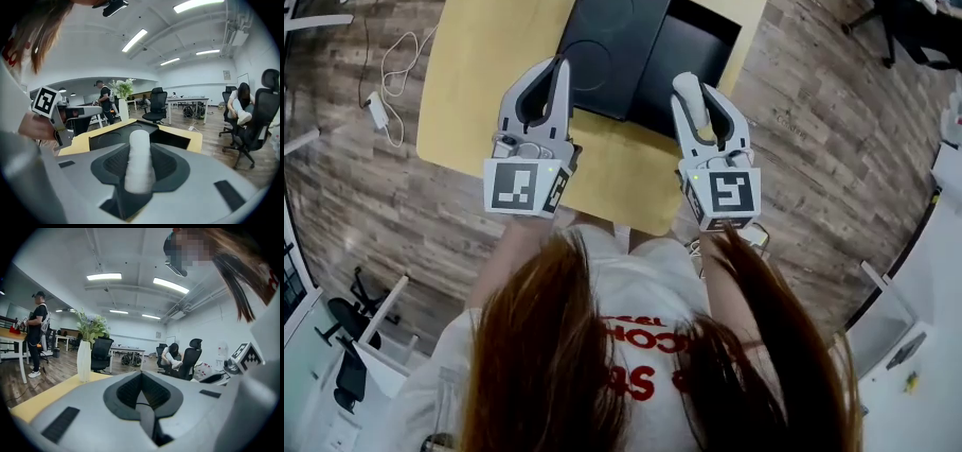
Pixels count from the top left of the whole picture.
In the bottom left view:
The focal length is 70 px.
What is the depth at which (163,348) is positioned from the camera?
2.209m

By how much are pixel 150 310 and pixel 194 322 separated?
2.721m

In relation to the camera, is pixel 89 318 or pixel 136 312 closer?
pixel 89 318

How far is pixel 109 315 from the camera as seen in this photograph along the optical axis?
493.5 cm

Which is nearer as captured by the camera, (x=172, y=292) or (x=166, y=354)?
(x=166, y=354)

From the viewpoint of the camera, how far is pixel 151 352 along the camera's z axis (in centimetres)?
530.1

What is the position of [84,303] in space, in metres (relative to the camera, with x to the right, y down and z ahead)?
(-3.042, -2.004, 2.716)

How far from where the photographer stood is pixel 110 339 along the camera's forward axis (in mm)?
1588

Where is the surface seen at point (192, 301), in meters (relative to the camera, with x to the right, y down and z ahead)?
(2.563, -1.921, 2.457)

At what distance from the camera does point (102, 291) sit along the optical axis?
278.9 centimetres

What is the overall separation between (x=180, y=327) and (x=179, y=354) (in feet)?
9.319

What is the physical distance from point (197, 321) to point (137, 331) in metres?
4.026

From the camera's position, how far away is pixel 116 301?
147.40 inches

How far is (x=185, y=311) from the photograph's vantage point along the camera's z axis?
2.774m

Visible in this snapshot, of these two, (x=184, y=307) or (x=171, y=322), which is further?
(x=171, y=322)

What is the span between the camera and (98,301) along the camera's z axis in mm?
3680

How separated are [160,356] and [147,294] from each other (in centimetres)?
269.2

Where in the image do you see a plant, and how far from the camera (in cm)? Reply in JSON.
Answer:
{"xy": [84, 359], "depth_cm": 26.0}

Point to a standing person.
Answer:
(37,333)
